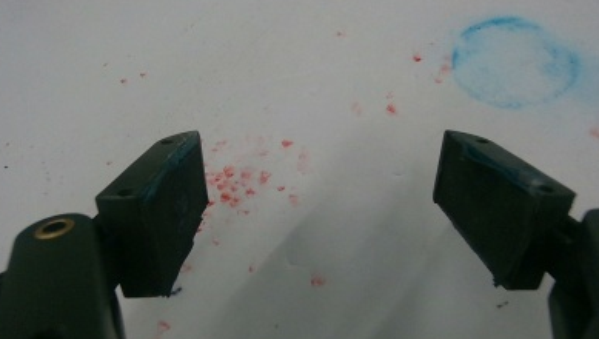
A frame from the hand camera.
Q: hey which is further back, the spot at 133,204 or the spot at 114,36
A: The spot at 114,36.
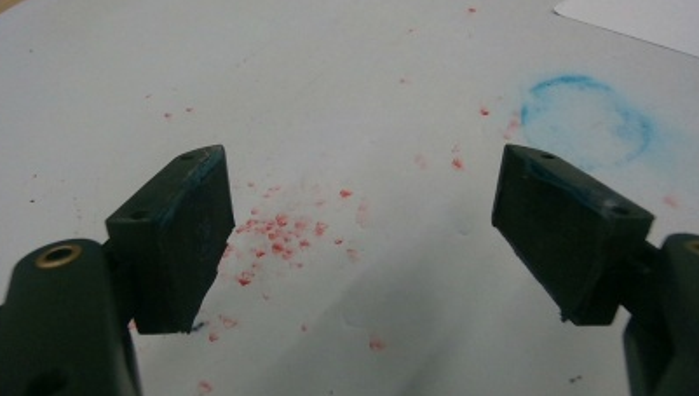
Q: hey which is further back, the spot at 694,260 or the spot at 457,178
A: The spot at 457,178.
